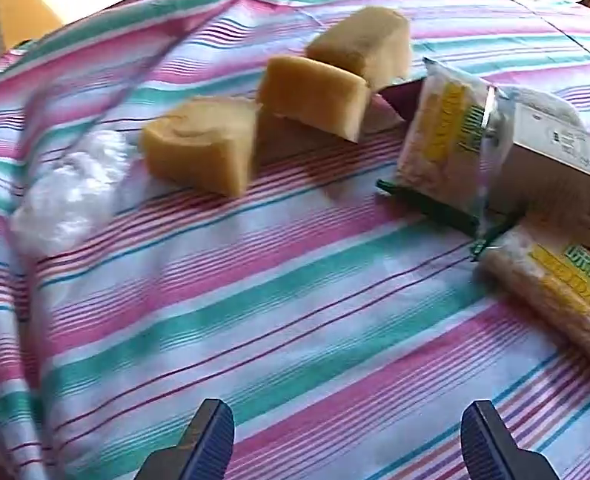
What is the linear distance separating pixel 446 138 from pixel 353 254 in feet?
0.29

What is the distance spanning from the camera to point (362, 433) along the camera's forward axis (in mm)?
167

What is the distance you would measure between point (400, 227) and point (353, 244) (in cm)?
3.0

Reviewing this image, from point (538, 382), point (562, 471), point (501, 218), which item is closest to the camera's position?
point (562, 471)

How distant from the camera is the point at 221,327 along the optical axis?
197mm

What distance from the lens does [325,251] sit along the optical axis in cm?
22.9

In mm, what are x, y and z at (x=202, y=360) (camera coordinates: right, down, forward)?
(-40, 50, 186)

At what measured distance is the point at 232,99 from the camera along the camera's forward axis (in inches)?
10.33

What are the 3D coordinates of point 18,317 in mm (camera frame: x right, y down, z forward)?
(-143, 35, 200)

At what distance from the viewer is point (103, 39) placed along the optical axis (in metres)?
0.35

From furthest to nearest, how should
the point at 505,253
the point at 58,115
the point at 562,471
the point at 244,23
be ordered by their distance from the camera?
1. the point at 244,23
2. the point at 58,115
3. the point at 505,253
4. the point at 562,471

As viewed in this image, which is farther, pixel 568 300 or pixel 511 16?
pixel 511 16

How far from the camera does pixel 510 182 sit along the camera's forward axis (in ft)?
0.78

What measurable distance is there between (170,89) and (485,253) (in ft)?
0.79

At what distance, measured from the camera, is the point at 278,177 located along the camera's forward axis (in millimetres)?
262

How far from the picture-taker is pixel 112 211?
0.23 m

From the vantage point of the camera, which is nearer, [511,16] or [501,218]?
[501,218]

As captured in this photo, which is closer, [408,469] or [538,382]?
[408,469]

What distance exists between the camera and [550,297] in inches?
7.74

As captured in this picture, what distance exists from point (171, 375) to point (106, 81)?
254 millimetres

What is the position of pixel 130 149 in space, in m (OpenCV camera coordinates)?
(-0.086, -0.048, 0.224)

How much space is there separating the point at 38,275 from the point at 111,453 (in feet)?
0.33

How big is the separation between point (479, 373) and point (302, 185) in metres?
0.14
